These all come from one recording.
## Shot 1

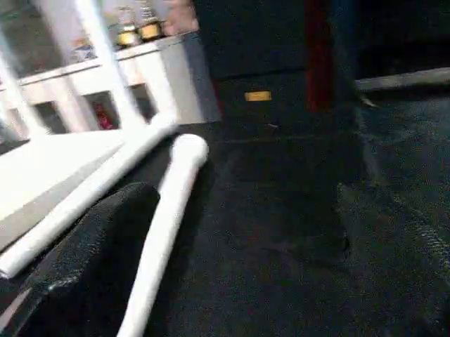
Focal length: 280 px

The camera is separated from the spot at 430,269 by 59 millimeters.
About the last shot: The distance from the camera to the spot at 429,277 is 58 millimeters.
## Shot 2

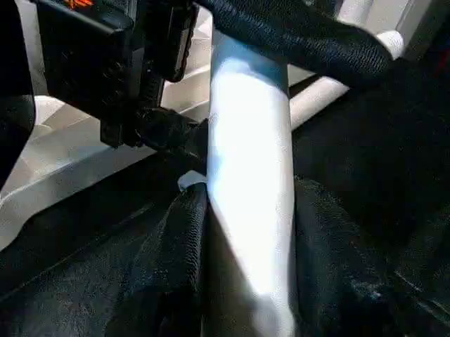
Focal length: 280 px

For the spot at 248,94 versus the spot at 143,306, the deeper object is the spot at 248,94.
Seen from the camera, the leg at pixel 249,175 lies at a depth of 96 millimeters.
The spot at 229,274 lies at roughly 89 millimeters from the camera.
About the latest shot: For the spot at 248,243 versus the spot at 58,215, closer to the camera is the spot at 248,243.
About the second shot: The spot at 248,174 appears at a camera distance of 96 millimeters.
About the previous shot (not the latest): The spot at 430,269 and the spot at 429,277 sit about 2 millimeters from each other.
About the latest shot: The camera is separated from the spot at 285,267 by 89 millimeters.
